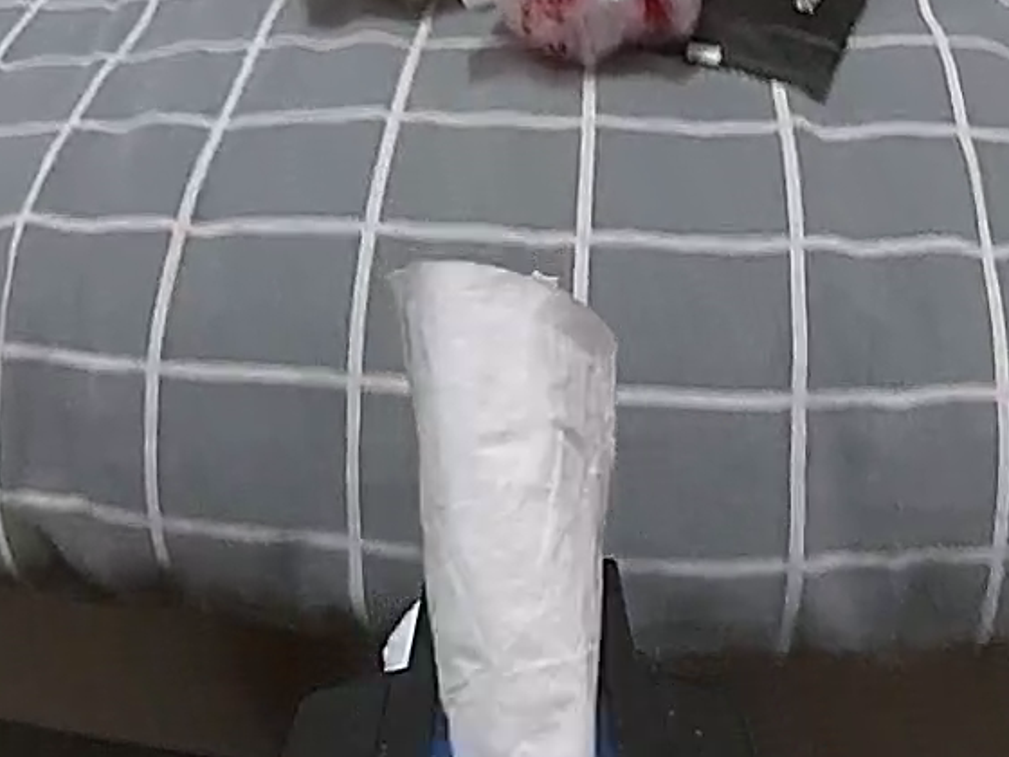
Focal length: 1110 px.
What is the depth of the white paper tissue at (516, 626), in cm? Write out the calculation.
Real size ≈ 1.6 cm
Edge pixels: (433, 635), (599, 619)
Size in pixels = √((599 − 433)² + (635 − 619)²) = 167 px
Distance = focal length × real size ÷ size in pixels = 1110 × 1.6 ÷ 167 = 10.6 cm
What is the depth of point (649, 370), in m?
0.241
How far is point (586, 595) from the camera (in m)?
0.108
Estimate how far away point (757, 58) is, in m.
0.288
